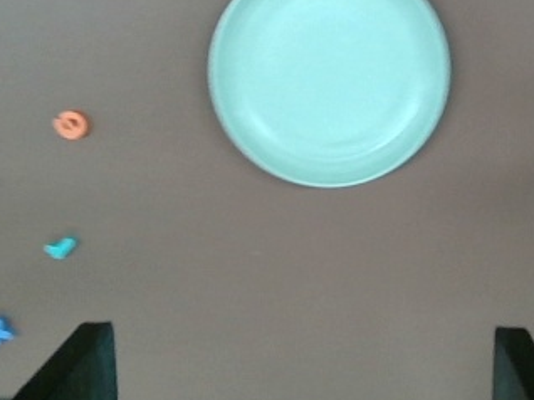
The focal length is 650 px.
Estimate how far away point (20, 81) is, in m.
0.575
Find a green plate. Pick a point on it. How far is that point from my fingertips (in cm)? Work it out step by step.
Where the fingertips would meet: pixel (310, 342), depth ≈ 16.4 cm
Green plate: pixel (328, 59), depth ≈ 56.3 cm
Forward = object depth - fingertip depth = 56.3 - 16.4 = 39.9 cm
Right of the fingertips ≈ -1.1 cm
Down from the fingertips ≈ -9.9 cm
Straight-line distance = √(forward² + right² + down²) = √(39.9² + (-1.1)² + (-9.9)²) = 41.1 cm
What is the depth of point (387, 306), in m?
0.617
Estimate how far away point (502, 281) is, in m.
0.611
